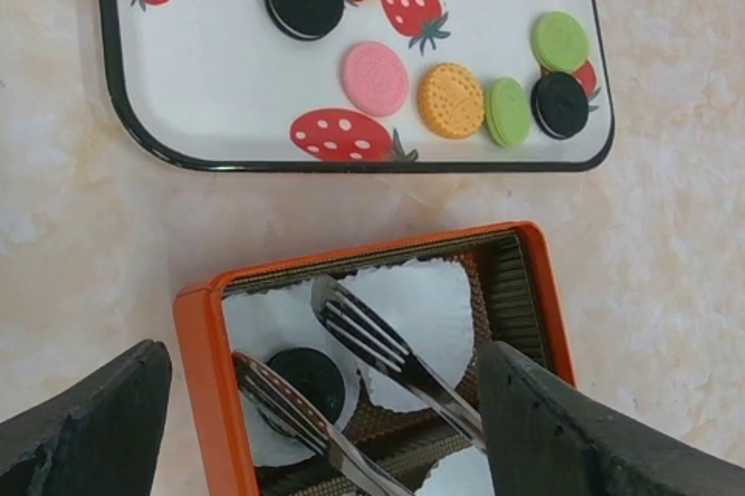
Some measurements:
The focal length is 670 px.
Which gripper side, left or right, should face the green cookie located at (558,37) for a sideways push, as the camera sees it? right
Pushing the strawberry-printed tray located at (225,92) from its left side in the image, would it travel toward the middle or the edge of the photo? the middle
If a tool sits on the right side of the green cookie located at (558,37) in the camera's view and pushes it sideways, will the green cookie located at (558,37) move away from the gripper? no
